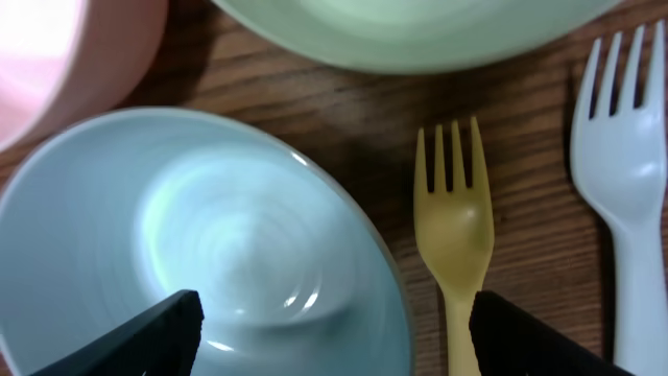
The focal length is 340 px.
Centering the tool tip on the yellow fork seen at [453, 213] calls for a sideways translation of 4.1 cm right.
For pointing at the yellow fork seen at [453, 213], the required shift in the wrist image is up.
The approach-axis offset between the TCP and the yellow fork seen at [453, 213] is 2.7 cm.
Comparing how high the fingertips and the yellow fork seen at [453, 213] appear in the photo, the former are lower.
